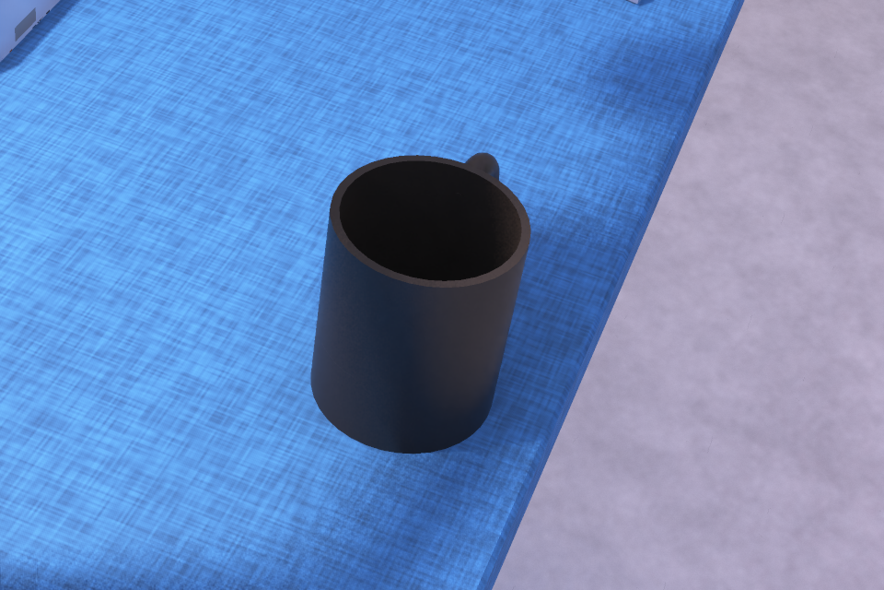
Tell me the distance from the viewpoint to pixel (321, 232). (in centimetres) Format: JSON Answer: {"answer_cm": 60.8}
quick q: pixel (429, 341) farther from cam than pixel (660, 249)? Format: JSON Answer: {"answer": false}
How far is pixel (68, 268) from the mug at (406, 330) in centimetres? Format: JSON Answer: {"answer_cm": 15.2}
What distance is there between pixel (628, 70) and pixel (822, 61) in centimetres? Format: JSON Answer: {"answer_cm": 126.1}
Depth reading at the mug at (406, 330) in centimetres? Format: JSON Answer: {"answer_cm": 49.1}
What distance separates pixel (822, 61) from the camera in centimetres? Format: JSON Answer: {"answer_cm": 190.8}
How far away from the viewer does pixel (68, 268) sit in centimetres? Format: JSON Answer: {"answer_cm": 57.4}
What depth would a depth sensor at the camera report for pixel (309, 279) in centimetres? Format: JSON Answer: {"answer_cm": 58.7}
